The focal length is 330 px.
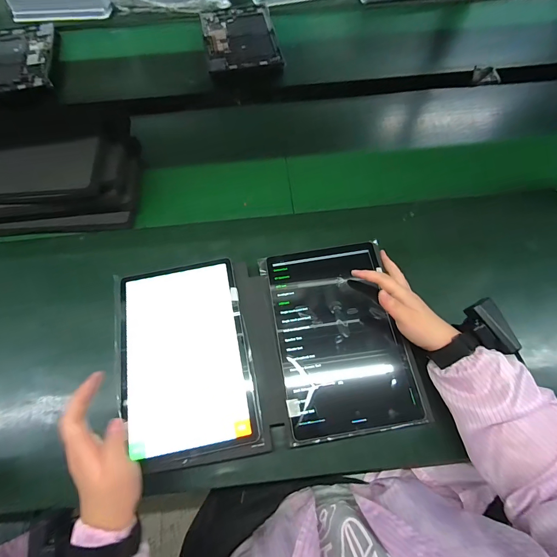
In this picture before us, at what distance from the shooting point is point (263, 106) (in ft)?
2.371

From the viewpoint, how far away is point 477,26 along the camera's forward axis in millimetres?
916

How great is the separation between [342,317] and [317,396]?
11.1 centimetres

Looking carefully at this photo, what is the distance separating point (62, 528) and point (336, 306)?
39.0 cm

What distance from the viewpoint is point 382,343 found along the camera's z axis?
1.453 ft

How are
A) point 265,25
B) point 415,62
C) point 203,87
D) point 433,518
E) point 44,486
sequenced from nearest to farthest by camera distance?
point 433,518
point 44,486
point 203,87
point 265,25
point 415,62

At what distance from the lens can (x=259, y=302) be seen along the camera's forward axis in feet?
1.531

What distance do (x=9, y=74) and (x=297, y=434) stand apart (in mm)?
936

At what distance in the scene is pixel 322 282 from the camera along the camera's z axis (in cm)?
47.7

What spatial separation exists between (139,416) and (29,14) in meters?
1.022

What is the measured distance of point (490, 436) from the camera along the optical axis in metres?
0.381

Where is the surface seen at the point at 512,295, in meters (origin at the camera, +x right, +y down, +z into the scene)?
(0.379, 0.028, 0.528)

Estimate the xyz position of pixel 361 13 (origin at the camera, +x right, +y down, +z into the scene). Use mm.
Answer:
(231, -739, 912)

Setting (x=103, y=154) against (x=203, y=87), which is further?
(x=203, y=87)

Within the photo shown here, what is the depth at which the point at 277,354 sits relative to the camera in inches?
17.28

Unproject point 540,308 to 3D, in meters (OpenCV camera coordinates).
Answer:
(0.402, 0.047, 0.501)

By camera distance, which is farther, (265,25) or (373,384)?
(265,25)

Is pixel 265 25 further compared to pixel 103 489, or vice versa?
pixel 265 25

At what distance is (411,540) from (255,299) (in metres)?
0.308

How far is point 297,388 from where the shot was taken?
1.385 ft

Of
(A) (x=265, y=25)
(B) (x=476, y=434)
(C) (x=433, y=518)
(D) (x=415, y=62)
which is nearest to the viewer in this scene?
(C) (x=433, y=518)

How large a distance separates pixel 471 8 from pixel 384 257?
86.6 cm

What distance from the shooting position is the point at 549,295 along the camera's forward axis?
0.499 metres
